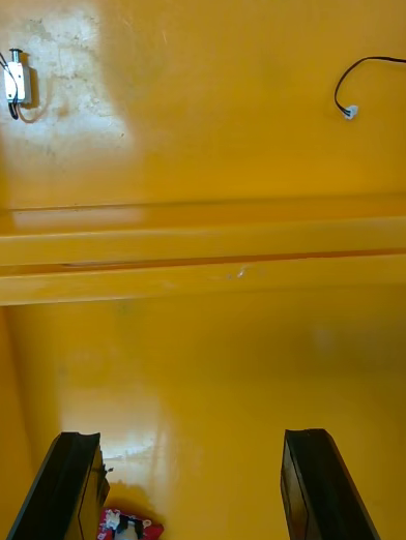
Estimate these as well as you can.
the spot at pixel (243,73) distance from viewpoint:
22.5cm
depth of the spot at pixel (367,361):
27.2cm
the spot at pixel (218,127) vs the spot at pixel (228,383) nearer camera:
The spot at pixel (218,127)
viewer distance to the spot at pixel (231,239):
18.5cm
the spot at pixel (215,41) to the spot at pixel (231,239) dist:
11.9cm
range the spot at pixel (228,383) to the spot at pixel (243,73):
19.3cm
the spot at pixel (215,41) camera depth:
22.0cm
